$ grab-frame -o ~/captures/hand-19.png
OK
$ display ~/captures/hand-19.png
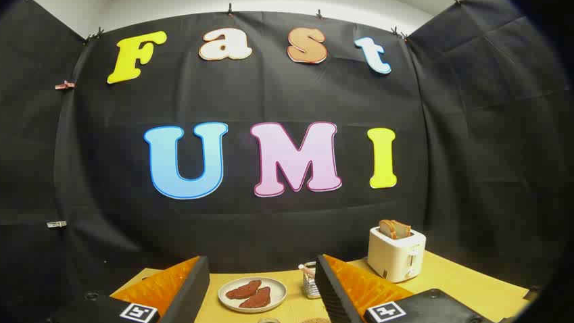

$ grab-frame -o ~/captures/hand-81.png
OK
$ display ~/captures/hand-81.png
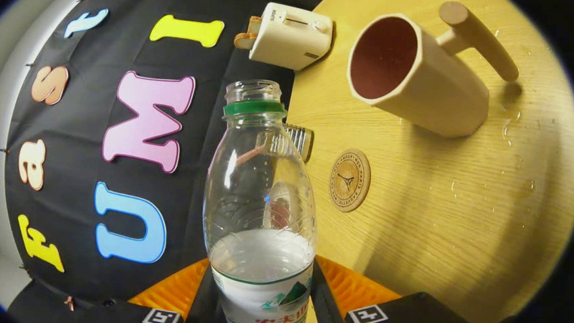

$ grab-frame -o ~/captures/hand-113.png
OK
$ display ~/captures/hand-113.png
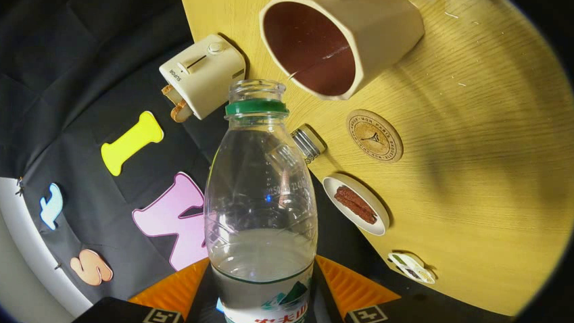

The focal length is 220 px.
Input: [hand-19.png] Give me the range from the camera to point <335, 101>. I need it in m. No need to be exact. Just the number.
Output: 0.87
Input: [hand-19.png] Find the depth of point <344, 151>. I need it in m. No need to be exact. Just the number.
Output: 0.86
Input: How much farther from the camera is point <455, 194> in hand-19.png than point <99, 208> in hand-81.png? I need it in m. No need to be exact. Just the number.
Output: 0.34
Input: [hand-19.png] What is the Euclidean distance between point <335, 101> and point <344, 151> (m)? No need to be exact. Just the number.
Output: 0.24
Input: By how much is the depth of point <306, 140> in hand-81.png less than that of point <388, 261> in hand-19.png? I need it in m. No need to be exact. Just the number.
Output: 0.12
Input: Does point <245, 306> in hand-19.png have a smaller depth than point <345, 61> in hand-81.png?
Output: Nope.
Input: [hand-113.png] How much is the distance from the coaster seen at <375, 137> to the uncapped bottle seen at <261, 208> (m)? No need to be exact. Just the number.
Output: 0.25
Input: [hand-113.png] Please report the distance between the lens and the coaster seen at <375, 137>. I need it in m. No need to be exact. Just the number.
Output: 0.29
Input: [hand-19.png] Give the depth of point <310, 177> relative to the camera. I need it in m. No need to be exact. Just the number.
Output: 0.81
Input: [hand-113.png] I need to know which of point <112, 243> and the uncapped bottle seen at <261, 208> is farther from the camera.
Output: point <112, 243>
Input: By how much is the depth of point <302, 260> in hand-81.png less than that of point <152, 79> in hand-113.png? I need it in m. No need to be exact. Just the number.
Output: 0.61
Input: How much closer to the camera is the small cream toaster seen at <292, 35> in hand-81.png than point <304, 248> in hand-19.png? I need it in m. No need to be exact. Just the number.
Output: 0.40
